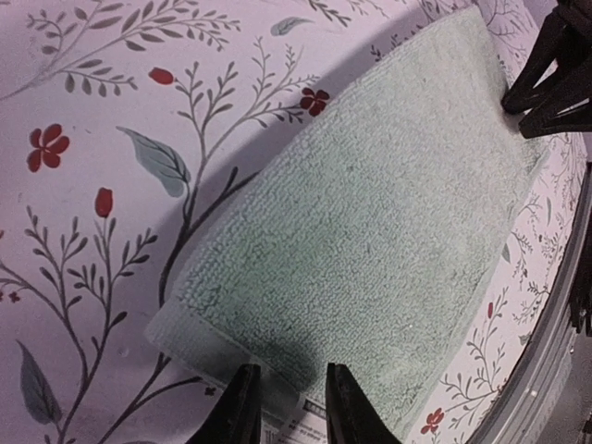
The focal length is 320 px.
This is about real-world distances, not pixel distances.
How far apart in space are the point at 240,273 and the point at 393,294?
68 millimetres

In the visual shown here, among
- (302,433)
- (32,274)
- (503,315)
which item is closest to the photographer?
(32,274)

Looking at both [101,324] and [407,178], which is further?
[407,178]

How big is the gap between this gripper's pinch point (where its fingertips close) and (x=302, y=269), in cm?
3.7

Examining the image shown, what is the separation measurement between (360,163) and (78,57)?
116 mm

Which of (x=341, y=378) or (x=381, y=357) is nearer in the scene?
(x=341, y=378)

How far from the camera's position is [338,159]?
4.57 inches

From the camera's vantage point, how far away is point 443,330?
0.143m

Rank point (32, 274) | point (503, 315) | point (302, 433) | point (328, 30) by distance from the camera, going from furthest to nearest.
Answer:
point (503, 315), point (328, 30), point (302, 433), point (32, 274)

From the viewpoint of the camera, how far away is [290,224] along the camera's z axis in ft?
0.350

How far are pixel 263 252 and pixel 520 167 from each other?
0.654 feet

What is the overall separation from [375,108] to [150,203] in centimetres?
9.6

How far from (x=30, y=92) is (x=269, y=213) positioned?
0.098 metres

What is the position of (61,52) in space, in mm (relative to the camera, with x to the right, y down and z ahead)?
(-85, -61, 83)

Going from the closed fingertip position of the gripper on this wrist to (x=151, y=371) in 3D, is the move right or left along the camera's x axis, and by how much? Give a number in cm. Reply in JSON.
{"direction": "left", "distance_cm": 4.9}

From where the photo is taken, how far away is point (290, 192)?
0.107 metres

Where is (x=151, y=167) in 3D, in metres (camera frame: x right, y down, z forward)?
(-0.047, -0.017, 0.097)

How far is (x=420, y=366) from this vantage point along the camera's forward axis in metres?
0.135

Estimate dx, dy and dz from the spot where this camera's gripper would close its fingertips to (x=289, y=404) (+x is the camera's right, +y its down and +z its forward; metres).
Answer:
(-0.002, 0.019, 0.011)

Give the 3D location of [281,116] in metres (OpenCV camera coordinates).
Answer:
(-0.004, -0.040, 0.119)

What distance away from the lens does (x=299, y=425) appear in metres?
0.107

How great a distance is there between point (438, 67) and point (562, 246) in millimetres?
249

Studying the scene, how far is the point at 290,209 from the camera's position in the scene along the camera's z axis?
10.7cm

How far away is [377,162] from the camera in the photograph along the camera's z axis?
12.5cm

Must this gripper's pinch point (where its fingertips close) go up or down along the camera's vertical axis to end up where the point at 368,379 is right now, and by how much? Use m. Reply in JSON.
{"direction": "down", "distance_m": 0.018}

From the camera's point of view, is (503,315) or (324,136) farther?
(503,315)

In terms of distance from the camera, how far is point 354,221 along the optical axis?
119 millimetres
